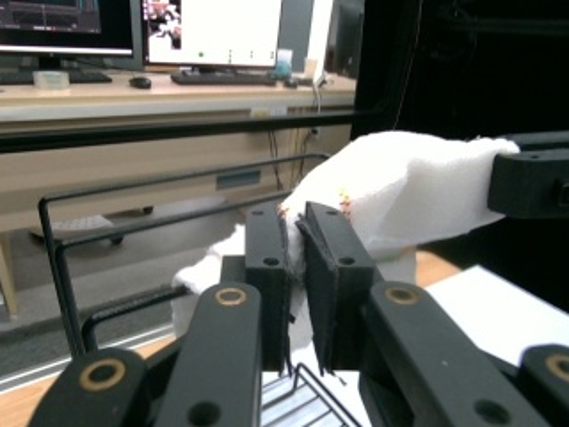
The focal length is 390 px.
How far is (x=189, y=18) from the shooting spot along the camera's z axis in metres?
1.531

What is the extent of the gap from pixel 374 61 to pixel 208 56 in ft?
2.307

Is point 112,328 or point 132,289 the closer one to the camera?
point 112,328

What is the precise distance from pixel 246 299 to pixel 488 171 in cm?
12.3

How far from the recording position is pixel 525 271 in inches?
51.70

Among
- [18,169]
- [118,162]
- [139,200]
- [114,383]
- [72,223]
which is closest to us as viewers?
[114,383]

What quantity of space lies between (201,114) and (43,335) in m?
0.917

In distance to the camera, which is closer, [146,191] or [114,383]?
[114,383]

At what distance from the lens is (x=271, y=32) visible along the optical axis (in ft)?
5.693

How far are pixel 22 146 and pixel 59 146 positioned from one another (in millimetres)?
76

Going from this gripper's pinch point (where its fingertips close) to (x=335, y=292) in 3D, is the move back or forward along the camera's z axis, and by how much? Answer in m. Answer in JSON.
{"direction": "back", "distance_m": 0.036}

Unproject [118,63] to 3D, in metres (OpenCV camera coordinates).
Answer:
(-0.681, -0.615, 1.511)

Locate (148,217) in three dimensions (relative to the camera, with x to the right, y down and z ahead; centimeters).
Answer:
(-72.0, 2.3, 197.6)

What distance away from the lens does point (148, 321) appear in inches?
52.81

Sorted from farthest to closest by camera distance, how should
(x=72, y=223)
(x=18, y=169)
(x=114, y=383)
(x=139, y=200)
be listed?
1. (x=72, y=223)
2. (x=139, y=200)
3. (x=18, y=169)
4. (x=114, y=383)

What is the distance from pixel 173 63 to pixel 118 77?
0.255 m

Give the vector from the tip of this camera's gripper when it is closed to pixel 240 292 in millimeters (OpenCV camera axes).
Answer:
(-8, 8, -44)

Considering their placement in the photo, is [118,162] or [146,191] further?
[146,191]

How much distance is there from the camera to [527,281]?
1315mm

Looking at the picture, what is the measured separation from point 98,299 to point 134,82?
798 mm

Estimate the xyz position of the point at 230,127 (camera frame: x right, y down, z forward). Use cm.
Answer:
(-16.0, -25.1, 111.1)

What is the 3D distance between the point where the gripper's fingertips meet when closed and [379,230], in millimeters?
36

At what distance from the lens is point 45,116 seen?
103.8 cm

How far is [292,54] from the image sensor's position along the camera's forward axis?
6.807 ft

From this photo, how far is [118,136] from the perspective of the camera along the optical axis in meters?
0.914

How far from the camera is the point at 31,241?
5.364ft

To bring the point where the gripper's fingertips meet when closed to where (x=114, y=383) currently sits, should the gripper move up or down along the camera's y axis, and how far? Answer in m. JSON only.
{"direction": "down", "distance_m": 0.017}
